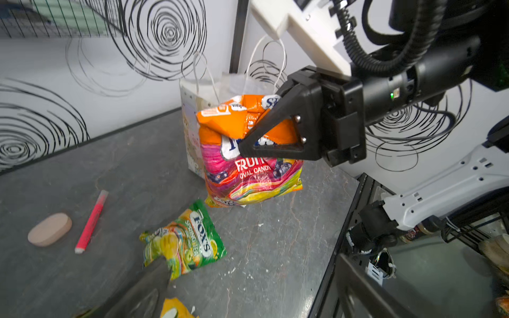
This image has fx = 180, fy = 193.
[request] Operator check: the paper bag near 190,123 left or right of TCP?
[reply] left
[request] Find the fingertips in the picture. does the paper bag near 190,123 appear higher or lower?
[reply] higher
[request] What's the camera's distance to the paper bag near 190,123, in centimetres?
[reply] 38.5
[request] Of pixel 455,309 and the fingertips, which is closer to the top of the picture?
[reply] the fingertips
